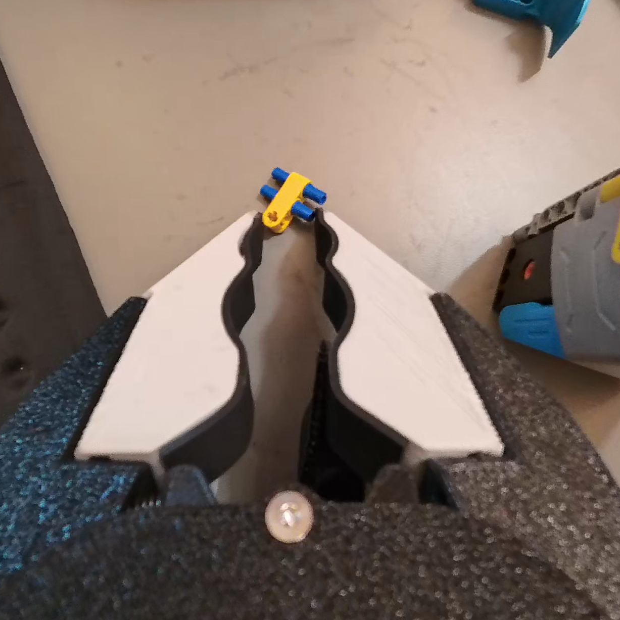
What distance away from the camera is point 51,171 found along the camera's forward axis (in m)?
0.157

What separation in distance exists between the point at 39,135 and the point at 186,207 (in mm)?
73

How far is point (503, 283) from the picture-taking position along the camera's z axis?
0.148 meters

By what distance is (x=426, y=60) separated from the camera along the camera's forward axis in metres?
0.159

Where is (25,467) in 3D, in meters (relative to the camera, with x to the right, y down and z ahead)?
(-0.043, 0.023, 0.063)

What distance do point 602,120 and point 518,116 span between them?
0.032 metres

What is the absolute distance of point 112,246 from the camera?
0.508ft

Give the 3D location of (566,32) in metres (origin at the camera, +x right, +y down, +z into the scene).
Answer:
(0.095, -0.104, 0.142)

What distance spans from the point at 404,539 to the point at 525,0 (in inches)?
7.93

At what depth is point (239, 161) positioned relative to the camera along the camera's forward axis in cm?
15.7

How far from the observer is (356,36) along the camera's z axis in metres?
0.160

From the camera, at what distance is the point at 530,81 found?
158 millimetres

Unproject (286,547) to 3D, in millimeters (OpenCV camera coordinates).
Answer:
(-3, 28, 53)

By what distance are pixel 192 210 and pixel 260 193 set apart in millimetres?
28

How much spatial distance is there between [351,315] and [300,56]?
13.0 centimetres

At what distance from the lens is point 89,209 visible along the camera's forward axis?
15.6 centimetres

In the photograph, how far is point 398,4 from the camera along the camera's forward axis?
16.1 cm
